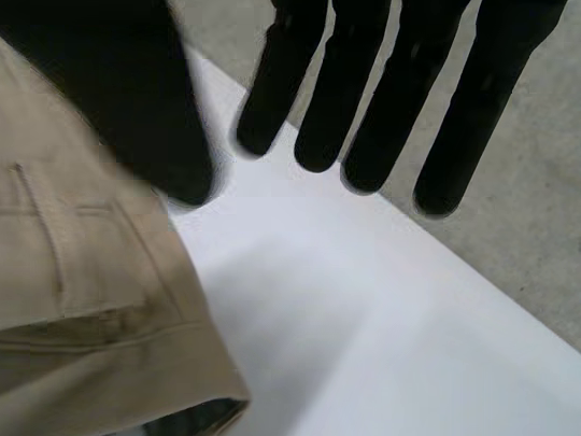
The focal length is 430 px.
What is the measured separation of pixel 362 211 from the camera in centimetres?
48.7

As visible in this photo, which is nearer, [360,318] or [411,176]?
[360,318]

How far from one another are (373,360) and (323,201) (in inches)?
7.92

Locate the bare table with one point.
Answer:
[392, 365]

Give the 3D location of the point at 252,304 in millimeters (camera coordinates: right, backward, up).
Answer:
(-23, -263, -53)

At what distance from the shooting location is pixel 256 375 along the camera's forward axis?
0.223m

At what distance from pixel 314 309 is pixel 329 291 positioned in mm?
28

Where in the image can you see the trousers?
(58, 278)

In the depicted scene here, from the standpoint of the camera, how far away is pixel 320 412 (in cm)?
22.4

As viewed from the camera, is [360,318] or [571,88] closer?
[360,318]

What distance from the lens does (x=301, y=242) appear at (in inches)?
13.78

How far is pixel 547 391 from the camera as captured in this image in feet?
1.237

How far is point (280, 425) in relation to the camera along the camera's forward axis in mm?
207

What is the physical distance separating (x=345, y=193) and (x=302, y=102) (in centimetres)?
18.3

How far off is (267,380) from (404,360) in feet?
0.383

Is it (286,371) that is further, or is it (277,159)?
(277,159)

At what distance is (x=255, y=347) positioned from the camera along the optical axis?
23.8 centimetres

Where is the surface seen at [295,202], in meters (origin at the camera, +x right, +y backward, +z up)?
(0.005, -0.404, 0.014)

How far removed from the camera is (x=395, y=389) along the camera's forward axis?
0.875ft
